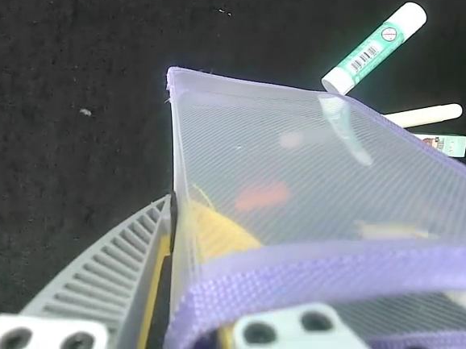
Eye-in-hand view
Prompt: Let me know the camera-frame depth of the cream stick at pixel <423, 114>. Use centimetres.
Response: 28

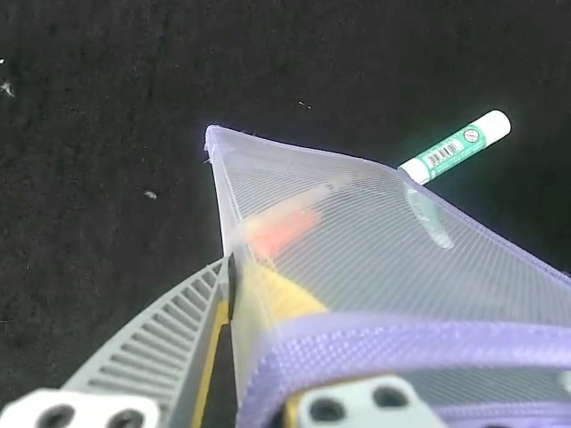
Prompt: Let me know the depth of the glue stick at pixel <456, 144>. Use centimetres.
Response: 29

